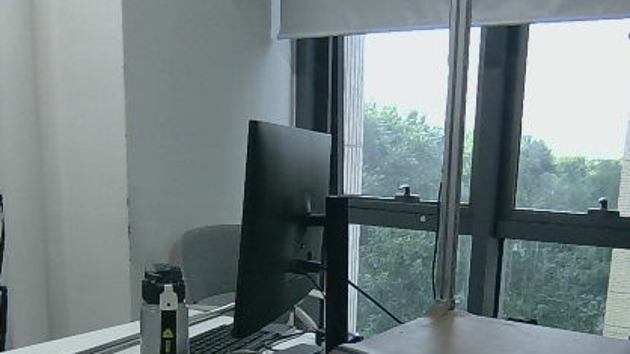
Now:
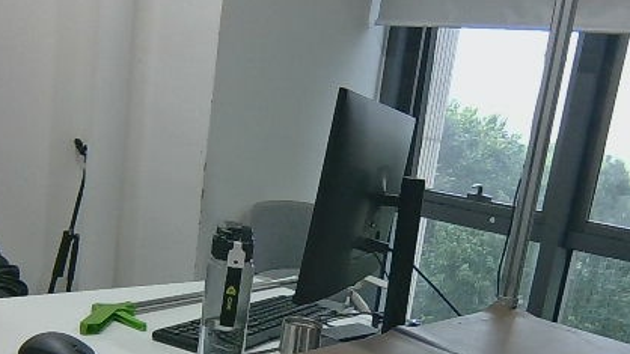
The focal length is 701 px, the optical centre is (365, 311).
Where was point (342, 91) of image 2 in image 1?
[253, 122]
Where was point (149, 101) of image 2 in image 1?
[62, 142]
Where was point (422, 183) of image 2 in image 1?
[346, 199]
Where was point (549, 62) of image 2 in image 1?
[453, 64]
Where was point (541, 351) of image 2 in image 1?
[483, 350]
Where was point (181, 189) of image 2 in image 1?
[106, 227]
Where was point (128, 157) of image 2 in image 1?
[47, 201]
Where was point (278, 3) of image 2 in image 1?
[180, 30]
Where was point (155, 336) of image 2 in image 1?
out of view
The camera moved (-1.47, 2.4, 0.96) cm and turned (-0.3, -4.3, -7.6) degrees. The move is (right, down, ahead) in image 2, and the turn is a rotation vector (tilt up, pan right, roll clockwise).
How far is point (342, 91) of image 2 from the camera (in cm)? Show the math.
In image 1: (253, 122)
Lens distortion: small
With the camera's turn undone = (253, 122) rotated by (0.3, 4.3, 7.6) degrees = (332, 110)
Disparity in y = 110 − 91 = 19 px
Pixels from centre = 110 − 311 = -201 px
Depth = (focal length × move down − pixels from centre × move ahead) / disparity = (701 × 2.4 − (-201) × 0.96) / 19 = (1682.4 − (-192.96)) / 19 = 1875.36 / 19 = 98.7 cm
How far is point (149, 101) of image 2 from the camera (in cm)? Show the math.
In image 1: (62, 142)
Lens distortion: small
With the camera's turn undone = (62, 142) rotated by (0.3, 4.3, 7.6) degrees = (146, 109)
Disparity in y = 109 − 101 = 8 px, too small to triangulate
Depth ≈ 246.4 cm
